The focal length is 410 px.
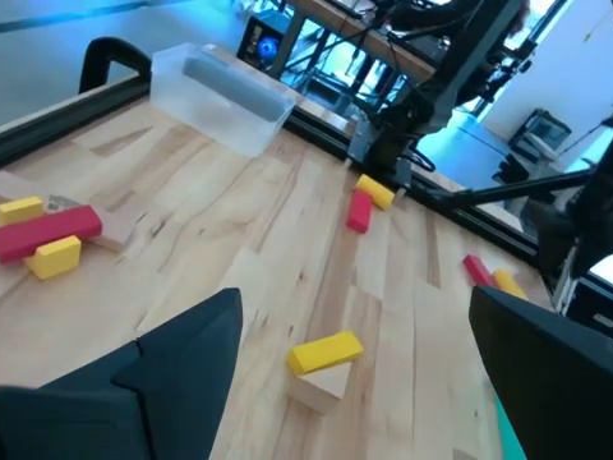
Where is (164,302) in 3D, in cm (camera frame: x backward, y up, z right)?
(-36.0, -6.2, -12.3)

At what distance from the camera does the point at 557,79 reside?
4.80 m

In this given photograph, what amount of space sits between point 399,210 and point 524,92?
17.270 feet

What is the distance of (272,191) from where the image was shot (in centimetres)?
56.4

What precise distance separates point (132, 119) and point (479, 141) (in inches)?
186.81

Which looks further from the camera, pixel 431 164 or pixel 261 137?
pixel 431 164

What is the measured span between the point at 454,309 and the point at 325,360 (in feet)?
0.83

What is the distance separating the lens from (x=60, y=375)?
0.926ft

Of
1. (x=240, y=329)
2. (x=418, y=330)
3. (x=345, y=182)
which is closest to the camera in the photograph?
(x=240, y=329)

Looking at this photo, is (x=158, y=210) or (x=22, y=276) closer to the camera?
(x=22, y=276)

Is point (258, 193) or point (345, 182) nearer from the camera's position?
point (258, 193)

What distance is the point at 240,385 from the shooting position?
334 millimetres

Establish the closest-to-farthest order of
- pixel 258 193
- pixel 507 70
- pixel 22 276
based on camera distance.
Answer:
pixel 22 276 → pixel 258 193 → pixel 507 70

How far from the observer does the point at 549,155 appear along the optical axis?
2.14 meters

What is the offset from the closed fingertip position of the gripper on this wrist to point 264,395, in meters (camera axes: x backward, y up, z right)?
(-0.228, -0.115, -0.047)

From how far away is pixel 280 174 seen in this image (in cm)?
60.3

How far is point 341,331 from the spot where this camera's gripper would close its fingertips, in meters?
0.33

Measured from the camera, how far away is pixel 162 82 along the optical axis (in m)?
0.57

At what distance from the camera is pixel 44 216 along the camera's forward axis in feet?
1.11

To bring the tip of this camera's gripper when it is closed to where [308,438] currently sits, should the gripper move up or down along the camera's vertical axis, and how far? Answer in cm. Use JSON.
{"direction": "down", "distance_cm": 14.5}

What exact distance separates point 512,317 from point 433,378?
387 mm

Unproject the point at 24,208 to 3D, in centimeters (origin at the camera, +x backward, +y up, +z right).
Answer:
(-33.4, 1.7, -22.5)

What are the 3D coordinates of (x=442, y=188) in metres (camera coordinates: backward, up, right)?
(-0.771, 0.078, 0.256)

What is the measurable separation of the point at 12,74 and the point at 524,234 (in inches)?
88.33

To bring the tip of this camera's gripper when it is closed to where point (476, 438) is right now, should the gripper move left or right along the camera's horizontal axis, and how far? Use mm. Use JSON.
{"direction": "right", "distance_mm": 155}

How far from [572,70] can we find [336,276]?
18.168 feet

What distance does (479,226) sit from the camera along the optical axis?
0.75m
